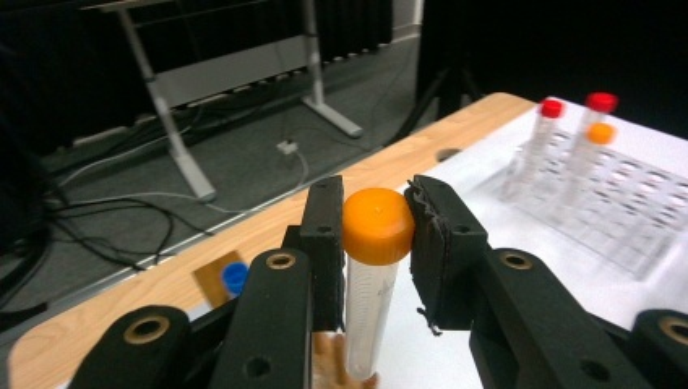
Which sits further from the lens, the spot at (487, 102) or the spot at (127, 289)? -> spot at (487, 102)
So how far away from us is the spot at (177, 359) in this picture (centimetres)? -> 5.5
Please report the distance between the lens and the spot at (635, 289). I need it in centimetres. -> 32.2
